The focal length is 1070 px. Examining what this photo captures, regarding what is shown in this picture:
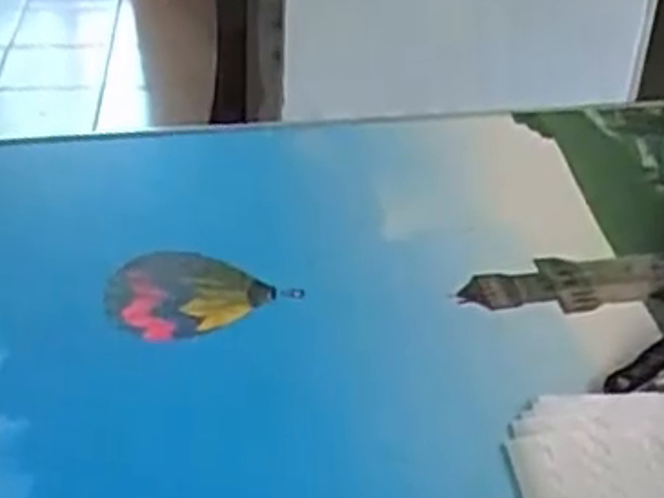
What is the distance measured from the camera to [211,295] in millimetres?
358

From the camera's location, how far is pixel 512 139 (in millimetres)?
459

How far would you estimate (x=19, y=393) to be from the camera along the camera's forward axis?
31.9cm

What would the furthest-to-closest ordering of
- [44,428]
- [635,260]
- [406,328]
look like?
[635,260], [406,328], [44,428]

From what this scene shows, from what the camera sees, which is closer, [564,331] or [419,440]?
[419,440]

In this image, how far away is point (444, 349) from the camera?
1.112 ft

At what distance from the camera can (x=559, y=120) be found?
0.49 m

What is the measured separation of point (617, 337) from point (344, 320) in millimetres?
90

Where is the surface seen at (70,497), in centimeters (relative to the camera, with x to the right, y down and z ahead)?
(-6.9, 6.6, 28.8)

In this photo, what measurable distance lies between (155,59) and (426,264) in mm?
1892

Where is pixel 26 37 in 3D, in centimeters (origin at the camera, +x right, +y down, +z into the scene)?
(-59.3, -41.2, 207.7)

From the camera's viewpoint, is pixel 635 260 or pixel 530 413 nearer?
pixel 530 413

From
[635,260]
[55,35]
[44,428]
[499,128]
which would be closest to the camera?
[44,428]

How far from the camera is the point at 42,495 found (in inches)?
11.43

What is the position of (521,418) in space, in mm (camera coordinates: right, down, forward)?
(56, 50, 316)

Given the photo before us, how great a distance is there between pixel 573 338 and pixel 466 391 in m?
0.05

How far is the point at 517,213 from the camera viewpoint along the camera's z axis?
407 mm

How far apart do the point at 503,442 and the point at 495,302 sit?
0.209 ft

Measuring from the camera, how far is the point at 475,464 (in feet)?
1.00

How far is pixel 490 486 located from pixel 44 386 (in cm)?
13.4

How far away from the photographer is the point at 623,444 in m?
0.31

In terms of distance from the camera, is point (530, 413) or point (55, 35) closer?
point (530, 413)

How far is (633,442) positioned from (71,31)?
1.90 meters
